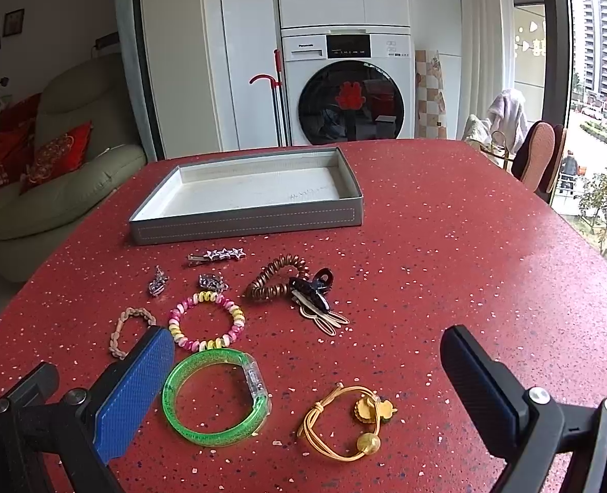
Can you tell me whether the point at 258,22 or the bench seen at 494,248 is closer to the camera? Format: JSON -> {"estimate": "bench seen at 494,248"}
